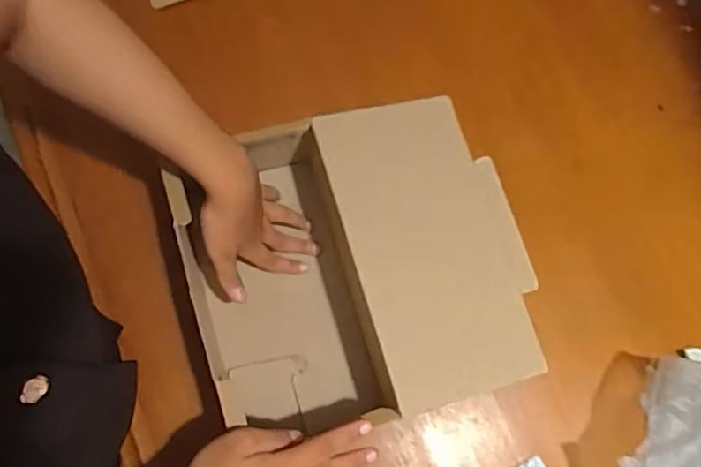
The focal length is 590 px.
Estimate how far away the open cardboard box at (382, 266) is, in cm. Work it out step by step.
Opposite edges: (195, 314), (520, 232)
Real size ≈ 30.9 cm
Apparent size = √((520 - 195)² + (314 - 232)²) = 335 px
Depth = focal length · real size / apparent size = 590 · 30.9 / 335 = 54.4 cm
